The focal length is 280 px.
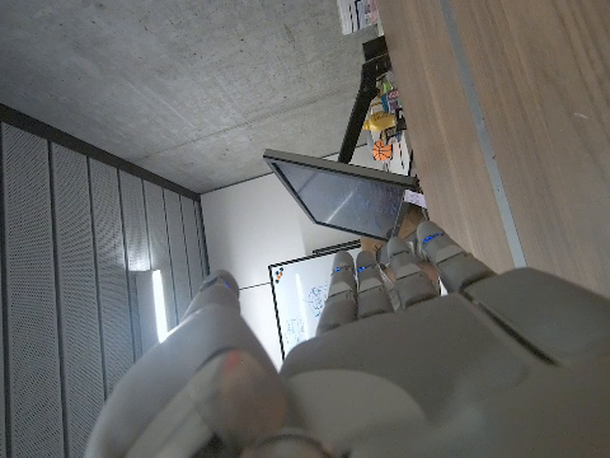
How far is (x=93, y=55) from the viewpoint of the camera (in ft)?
3.829

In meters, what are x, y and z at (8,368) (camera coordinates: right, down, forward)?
(-1.153, 0.499, 1.079)

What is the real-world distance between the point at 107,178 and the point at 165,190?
50.5cm

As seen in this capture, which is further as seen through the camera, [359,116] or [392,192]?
[359,116]

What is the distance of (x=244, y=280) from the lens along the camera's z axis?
2.478 metres

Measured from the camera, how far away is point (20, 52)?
109.9cm

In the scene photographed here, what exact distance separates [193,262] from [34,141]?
1.239 meters

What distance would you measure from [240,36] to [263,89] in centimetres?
33.5

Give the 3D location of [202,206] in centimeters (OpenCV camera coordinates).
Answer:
(-96.1, -18.7, 267.0)

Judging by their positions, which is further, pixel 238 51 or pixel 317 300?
pixel 317 300

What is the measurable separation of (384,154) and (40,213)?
178.3 centimetres

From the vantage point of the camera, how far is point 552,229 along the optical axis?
188 millimetres

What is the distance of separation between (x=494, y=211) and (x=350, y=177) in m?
0.428

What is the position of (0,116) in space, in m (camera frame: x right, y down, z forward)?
(-1.344, -0.453, 1.276)

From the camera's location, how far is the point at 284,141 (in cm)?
209.5

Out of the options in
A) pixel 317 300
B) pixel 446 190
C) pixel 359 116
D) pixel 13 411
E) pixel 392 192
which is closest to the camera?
pixel 446 190

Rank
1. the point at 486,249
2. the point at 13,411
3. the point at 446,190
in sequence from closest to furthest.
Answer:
the point at 486,249 < the point at 446,190 < the point at 13,411

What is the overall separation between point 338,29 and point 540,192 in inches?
52.56

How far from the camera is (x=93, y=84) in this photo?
4.250 ft

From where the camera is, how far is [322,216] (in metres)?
1.064

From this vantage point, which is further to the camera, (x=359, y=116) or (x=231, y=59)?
(x=231, y=59)

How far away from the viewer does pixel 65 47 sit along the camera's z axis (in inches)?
43.87

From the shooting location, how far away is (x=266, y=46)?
1288mm
